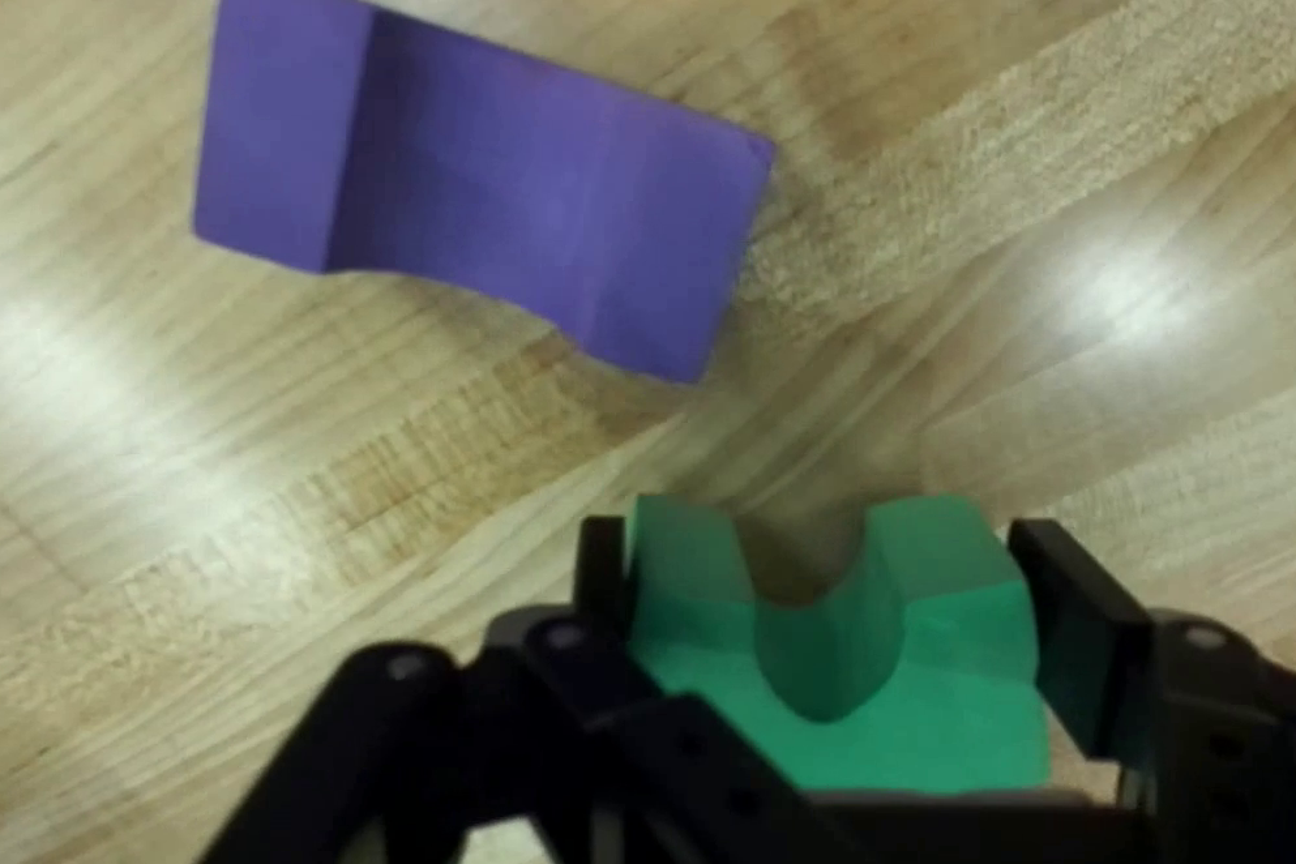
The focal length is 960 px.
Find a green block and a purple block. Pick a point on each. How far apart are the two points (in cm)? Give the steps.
Green block: at (875, 681), depth ≈ 14.7 cm
Purple block: at (416, 153), depth ≈ 13.9 cm
Offset in the image plane ≈ 10.4 cm
Depth offset = 14.7 − 13.9 = 0.8 cm
Distance = √(offset in the image plane² + depth offset²) = √(10.4² + 0.8²) = 10.4 cm
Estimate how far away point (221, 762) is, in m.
0.211
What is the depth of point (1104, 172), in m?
0.163
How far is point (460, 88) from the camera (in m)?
0.136
